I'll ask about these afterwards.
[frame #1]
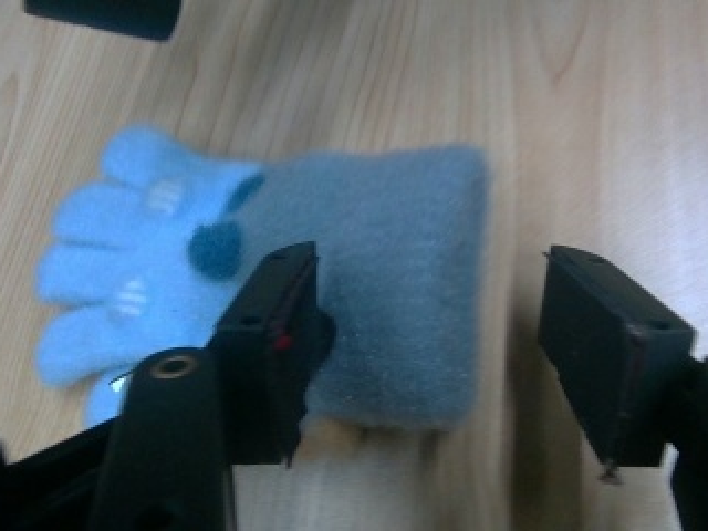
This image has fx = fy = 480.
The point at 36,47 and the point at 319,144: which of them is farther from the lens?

point at 36,47

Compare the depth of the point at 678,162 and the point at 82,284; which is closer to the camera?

point at 678,162

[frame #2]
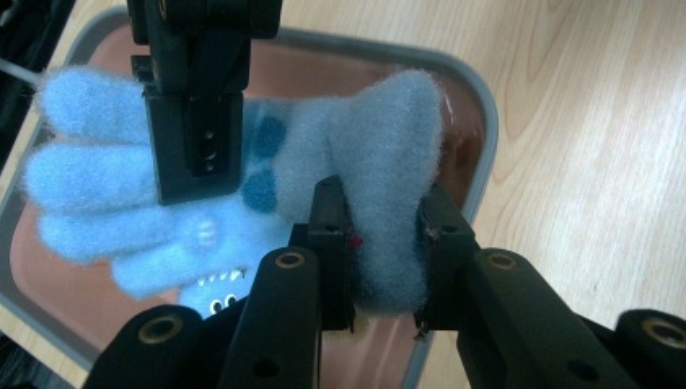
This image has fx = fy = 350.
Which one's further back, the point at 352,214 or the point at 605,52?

point at 605,52

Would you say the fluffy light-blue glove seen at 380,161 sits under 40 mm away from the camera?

no

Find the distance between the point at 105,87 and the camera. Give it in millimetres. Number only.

96

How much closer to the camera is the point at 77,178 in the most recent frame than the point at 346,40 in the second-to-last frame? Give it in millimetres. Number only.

62

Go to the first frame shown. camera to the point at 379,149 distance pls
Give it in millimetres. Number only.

141

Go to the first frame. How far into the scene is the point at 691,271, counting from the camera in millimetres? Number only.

103

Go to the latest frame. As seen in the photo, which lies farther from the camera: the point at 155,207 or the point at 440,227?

point at 155,207

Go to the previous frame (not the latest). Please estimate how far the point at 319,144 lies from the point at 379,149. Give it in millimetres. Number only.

20

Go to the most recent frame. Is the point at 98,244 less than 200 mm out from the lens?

yes

